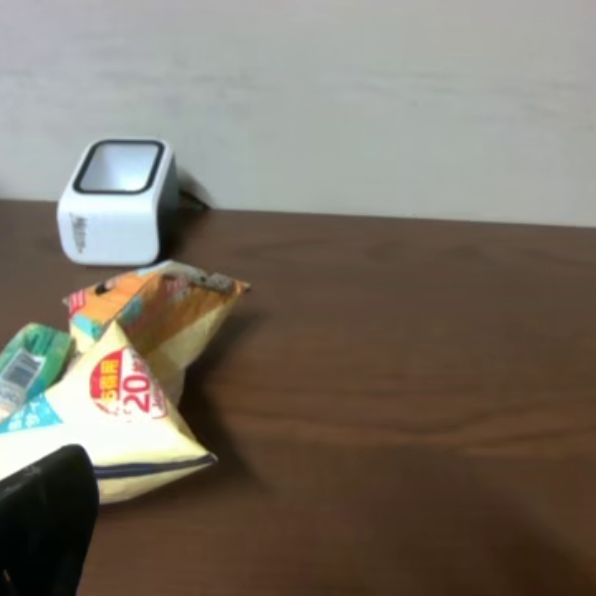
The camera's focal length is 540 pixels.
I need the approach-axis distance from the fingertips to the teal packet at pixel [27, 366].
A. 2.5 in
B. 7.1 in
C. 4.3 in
B. 7.1 in
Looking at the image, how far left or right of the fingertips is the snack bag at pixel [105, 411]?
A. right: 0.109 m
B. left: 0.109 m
B. left: 0.109 m
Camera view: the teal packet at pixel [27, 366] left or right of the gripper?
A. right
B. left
B. left
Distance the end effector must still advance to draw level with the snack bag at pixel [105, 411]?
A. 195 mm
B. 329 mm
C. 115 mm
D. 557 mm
C. 115 mm
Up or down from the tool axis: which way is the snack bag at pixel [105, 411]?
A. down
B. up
A. down
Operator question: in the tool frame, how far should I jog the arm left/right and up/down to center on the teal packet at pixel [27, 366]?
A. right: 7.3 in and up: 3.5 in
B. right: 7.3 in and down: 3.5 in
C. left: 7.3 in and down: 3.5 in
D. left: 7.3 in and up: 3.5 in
C. left: 7.3 in and down: 3.5 in
